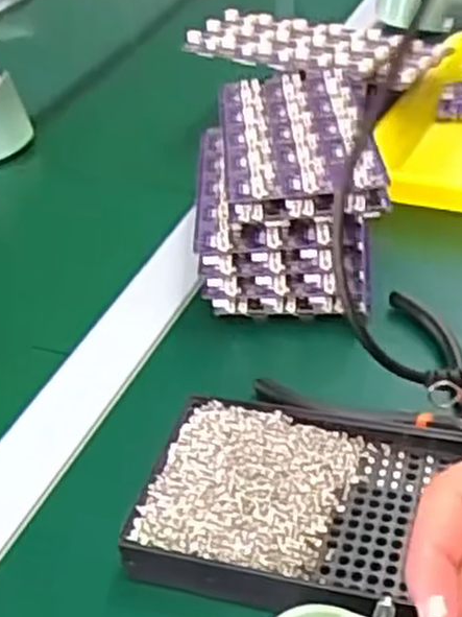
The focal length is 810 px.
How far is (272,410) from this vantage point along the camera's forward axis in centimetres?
35.7

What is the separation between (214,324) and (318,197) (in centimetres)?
8.6

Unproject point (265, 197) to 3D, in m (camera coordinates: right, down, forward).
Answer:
(0.017, -0.055, 0.420)

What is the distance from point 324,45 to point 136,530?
392mm

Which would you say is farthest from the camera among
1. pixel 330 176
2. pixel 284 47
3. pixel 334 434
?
pixel 284 47

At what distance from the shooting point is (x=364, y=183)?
1.373 feet

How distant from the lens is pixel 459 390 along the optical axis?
362 millimetres

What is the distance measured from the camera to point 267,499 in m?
0.32

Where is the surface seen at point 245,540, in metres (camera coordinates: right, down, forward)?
(0.006, 0.090, 0.305)

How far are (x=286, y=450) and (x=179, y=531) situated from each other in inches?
2.40

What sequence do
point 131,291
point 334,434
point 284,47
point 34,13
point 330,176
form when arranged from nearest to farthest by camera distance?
1. point 334,434
2. point 330,176
3. point 131,291
4. point 284,47
5. point 34,13

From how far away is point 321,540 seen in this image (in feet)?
1.01

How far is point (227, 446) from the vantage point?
339 millimetres

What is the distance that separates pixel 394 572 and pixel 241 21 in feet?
1.50

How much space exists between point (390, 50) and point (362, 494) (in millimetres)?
347

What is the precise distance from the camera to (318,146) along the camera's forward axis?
1.491 ft

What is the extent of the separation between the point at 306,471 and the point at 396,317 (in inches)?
5.42

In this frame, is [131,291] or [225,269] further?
[131,291]

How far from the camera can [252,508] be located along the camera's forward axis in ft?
1.04

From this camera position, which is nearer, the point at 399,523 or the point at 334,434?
the point at 399,523

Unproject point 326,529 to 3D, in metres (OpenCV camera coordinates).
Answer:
(0.038, 0.087, 0.312)

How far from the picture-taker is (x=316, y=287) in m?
0.44

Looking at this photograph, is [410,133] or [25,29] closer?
[410,133]
